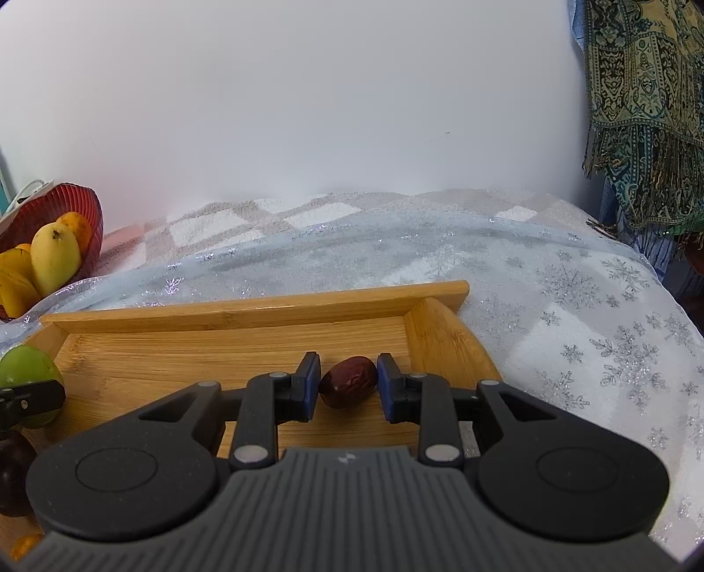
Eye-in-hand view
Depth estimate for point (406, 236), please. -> ~311 millimetres
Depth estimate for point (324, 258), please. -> ~296 millimetres
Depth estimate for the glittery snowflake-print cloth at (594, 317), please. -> ~203 millimetres
